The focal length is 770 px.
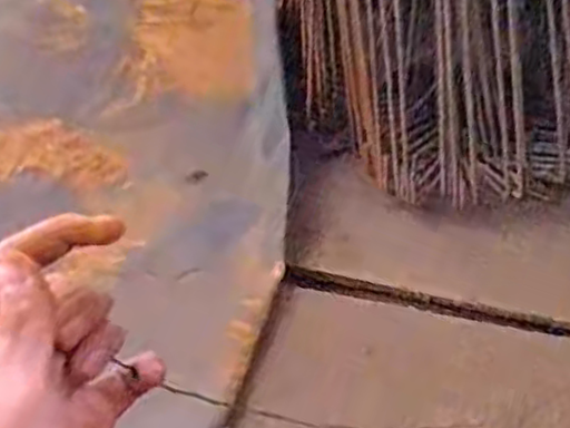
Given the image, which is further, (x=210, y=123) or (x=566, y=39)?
(x=210, y=123)

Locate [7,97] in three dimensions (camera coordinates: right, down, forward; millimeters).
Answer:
(-253, -107, 777)

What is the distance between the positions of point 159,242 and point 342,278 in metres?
0.147

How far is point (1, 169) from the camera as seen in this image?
27.76 inches

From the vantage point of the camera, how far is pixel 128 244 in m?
0.634

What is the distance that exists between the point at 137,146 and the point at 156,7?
0.593 ft

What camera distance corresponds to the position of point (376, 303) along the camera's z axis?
591 millimetres

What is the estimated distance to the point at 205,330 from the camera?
1.757 feet

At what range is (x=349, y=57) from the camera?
0.619 metres

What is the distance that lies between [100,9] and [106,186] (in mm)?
248

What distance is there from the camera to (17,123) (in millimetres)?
751

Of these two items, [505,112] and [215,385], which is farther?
[505,112]

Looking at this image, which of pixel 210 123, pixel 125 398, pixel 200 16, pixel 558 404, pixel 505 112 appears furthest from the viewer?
pixel 200 16

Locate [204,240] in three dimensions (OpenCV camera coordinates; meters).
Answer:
(-0.062, 0.022, 0.634)

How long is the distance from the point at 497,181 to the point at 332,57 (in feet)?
0.548

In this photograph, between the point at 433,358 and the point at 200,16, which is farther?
the point at 200,16

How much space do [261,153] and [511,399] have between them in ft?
0.987

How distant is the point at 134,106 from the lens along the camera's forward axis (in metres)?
0.760

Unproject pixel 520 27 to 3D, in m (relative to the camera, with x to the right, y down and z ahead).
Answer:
(0.172, -0.136, 0.545)

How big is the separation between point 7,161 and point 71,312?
0.389 m

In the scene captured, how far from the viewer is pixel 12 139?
2.409 ft

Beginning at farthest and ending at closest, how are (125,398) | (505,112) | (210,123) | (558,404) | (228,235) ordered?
(210,123)
(228,235)
(505,112)
(558,404)
(125,398)

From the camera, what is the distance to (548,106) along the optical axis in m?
0.567
